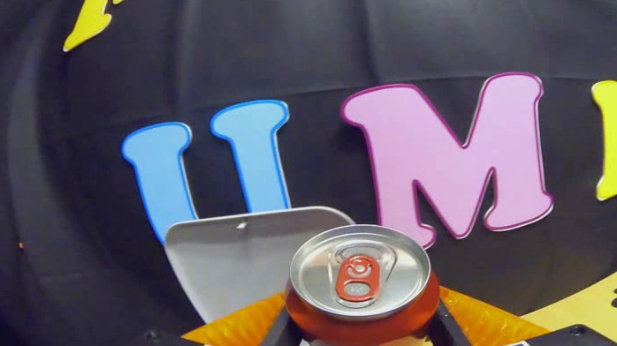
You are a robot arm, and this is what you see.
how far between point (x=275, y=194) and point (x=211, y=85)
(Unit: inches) 9.1
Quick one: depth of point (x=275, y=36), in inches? 16.6
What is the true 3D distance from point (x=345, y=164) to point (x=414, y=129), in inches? 4.9
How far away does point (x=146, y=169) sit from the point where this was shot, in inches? 18.1
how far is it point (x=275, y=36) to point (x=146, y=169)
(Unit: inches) 13.6
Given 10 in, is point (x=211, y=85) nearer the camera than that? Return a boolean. false
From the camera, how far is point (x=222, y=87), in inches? 17.1
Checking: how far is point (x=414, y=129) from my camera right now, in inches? 16.0
